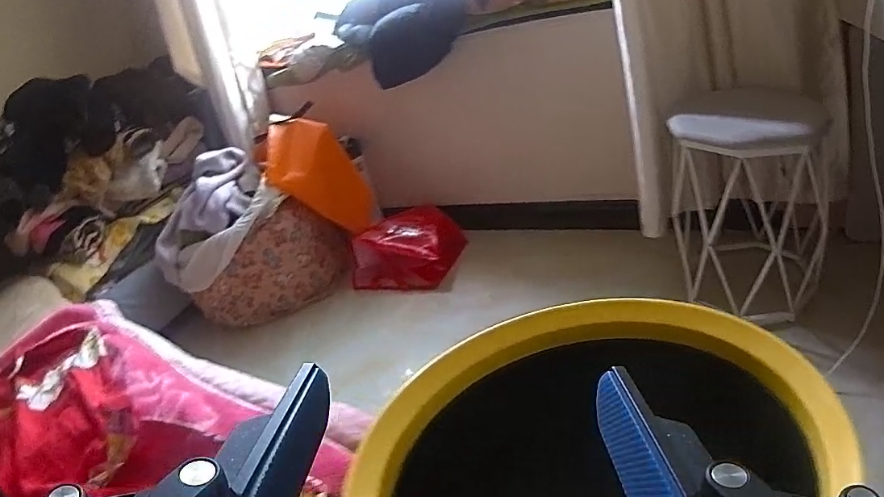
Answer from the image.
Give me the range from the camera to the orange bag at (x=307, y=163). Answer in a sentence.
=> The orange bag at (x=307, y=163) appears at a camera distance of 1.46 m.
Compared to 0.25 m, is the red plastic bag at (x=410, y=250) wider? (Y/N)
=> Y
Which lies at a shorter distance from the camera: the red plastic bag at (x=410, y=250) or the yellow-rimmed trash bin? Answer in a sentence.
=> Looking at the red plastic bag at (x=410, y=250) and the yellow-rimmed trash bin, what sits nearer the lens is the yellow-rimmed trash bin.
